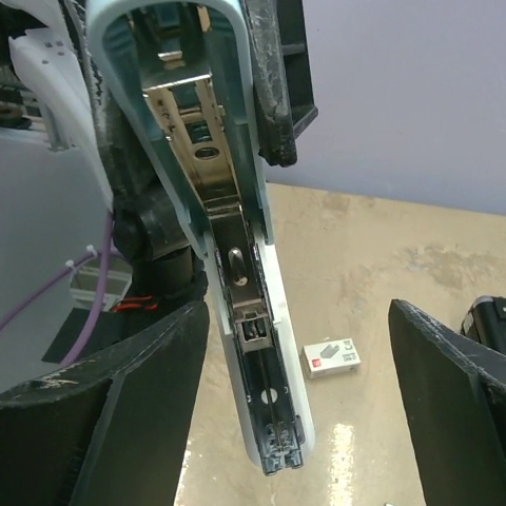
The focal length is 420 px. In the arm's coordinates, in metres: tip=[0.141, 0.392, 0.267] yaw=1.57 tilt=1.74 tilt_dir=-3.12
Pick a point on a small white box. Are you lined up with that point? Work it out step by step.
Small white box: at (330, 357)
Spot straight below the gripper: below the picture
Error right in the picture ~ 0.057 m
Error up in the picture ~ 0.149 m
Picture right, in the arm's axes = (cos(yaw), sin(yaw)) = (cos(1.57), sin(1.57)) = (0.001, 1.000)
Picture up, in the arm's axes = (-sin(yaw), cos(yaw)) = (-1.000, 0.001)
Move = error right * picture right + error up * picture up = 0.057 * (0.001, 1.000) + 0.149 * (-1.000, 0.001) = (-0.149, 0.057) m
Target = tip + move = (0.141, 0.392) + (-0.149, 0.057) = (-0.008, 0.449) m
Distance to move = sqrt((-0.149)**2 + 0.057**2) = 0.160 m
Lined up (within 0.02 m)? 0.160 >= 0.02, so no
